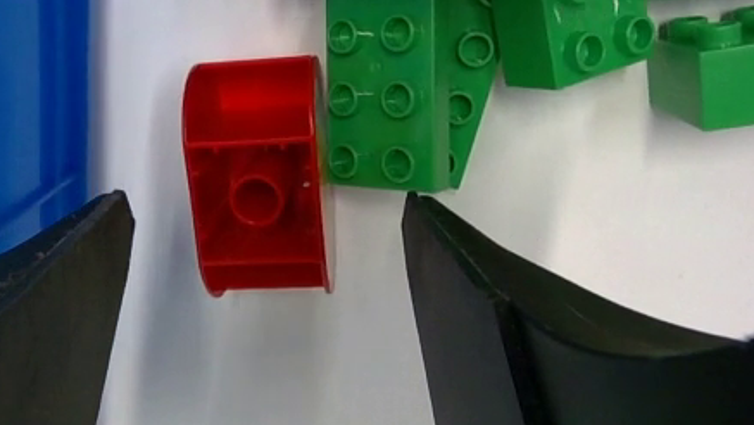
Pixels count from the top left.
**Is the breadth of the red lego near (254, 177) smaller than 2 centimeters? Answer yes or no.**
no

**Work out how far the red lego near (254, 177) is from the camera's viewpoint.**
Close to 16.2 centimeters.

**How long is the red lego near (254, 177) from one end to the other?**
5.7 centimeters, roughly.

